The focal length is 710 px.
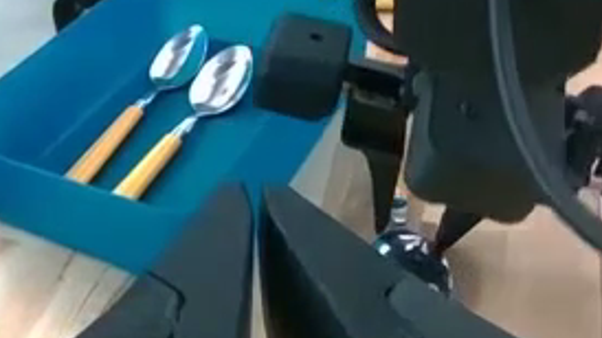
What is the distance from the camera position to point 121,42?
1.729 ft

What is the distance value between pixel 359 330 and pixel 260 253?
1.15 inches

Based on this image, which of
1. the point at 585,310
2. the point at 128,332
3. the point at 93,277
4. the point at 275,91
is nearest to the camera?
the point at 128,332

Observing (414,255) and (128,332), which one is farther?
(414,255)

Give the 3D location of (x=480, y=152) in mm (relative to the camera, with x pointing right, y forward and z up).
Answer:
(57, 244, 6)

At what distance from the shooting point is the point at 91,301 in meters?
0.375

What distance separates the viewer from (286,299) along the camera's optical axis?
87mm

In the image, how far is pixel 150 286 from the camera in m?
0.072

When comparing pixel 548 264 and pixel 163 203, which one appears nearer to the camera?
pixel 548 264

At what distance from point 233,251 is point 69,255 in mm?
345

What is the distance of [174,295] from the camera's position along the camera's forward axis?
0.069 meters

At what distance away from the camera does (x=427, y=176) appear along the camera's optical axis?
10.21 inches

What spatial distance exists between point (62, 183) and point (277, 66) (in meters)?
0.126

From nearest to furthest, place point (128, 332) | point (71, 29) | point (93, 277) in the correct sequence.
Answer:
point (128, 332), point (93, 277), point (71, 29)

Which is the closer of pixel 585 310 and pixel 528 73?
pixel 528 73

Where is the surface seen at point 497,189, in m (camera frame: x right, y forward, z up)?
(0.065, 0.257, -0.006)

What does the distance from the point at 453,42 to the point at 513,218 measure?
0.271 ft

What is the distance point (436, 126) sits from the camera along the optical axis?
0.801 ft

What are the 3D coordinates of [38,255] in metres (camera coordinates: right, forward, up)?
(-0.152, 0.402, -0.051)

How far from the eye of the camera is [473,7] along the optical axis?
0.687ft

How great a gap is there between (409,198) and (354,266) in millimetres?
341

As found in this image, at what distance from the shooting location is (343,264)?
3.14 inches
